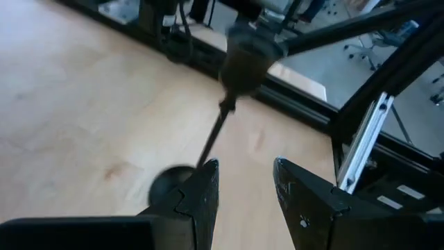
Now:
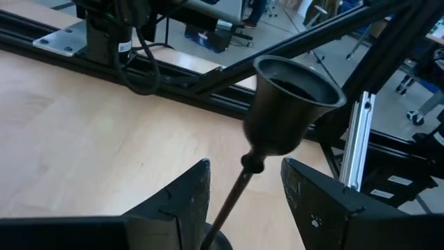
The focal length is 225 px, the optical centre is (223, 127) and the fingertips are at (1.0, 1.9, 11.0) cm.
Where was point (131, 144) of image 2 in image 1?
[157, 105]
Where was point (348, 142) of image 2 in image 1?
[355, 139]
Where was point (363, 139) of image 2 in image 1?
[371, 138]
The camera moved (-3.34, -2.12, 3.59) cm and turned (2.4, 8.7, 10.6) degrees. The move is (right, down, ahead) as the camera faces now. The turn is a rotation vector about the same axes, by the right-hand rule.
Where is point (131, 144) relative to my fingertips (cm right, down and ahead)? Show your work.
Same point in image 1: (157, 105)
Lens distortion: small
Corrected for the turn = (157, 105) rotated by (-2.4, -8.7, -10.6) degrees = (116, 130)
Shift in x = 116 - 131 = -15 px
Pixels from centre = 116 - 223 = -107 px
Depth = (focal length * move right - pixels from centre * move ahead) / shift = (225 * (-3.34) - (-107) * 3.59) / (-15) = (-751.5 - (-384.13)) / (-15) = -367.37 / (-15) = 24.5 cm
Right of the camera = (x - centre x) * depth / focal length = (131 - 223) * 24.5 / 225 = -10.0 cm
Down from the camera = (y - centre y) * depth / focal length = (144 - 127) * 24.5 / 225 = 1.9 cm
Offset = (right, down, depth) - fingertips = (-10.0, 1.9, 24.5) - (1.0, 1.9, 11.0) = (-11.0, 0.0, 13.5) cm
If I closed now, would that point be between the fingertips? no
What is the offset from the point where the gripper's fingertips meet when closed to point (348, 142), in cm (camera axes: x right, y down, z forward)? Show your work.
Same point in image 1: (355, 139)
Lens distortion: small
Corrected for the turn = (355, 139) rotated by (-2.4, -8.7, -10.6) degrees = (314, 127)
Shift in x = 314 - 348 = -34 px
Pixels from centre = 314 - 223 = 91 px
Depth = (focal length * move right - pixels from centre * move ahead) / shift = (225 * (-3.34) - 91 * 3.59) / (-34) = (-751.5 - 326.69) / (-34) = -1078.19 / (-34) = 31.7 cm
Right of the camera = (x - centre x) * depth / focal length = (348 - 223) * 31.7 / 225 = 17.6 cm
Down from the camera = (y - centre y) * depth / focal length = (142 - 127) * 31.7 / 225 = 2.1 cm
Offset = (right, down, depth) - fingertips = (17.6, 2.1, 31.7) - (1.0, 1.9, 11.0) = (16.6, 0.2, 20.7) cm
If I closed now, would that point be between the fingertips? no
